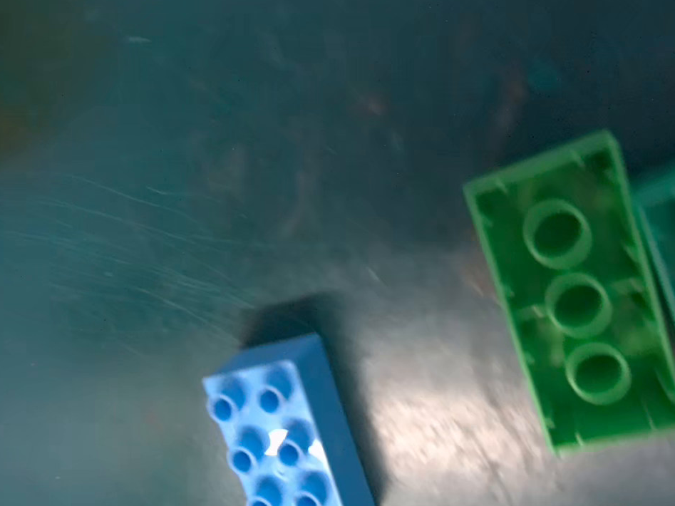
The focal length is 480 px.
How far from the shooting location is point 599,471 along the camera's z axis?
0.126 metres

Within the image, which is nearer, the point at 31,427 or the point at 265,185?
the point at 265,185

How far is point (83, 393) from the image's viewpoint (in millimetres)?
192

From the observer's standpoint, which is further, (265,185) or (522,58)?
(265,185)

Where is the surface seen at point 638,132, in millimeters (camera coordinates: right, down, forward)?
(71, -27, 107)

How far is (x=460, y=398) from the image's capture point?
0.137 m

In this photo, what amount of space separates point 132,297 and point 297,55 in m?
0.095

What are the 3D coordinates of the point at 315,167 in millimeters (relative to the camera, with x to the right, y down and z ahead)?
(-5, -23, 139)

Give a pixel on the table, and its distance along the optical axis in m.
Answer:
(151,97), 0.153 m

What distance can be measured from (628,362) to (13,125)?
19.7cm

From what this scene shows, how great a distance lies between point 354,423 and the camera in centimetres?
15.2

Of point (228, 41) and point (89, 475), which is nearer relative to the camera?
point (228, 41)

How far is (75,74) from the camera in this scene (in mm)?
161

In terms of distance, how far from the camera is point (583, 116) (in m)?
0.111

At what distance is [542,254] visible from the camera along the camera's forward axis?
99 mm

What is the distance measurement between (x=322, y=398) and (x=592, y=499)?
8.3cm

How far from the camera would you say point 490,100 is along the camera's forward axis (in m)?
0.118

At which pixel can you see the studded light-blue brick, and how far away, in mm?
(292,454), 138 mm

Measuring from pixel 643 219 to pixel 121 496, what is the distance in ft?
0.672
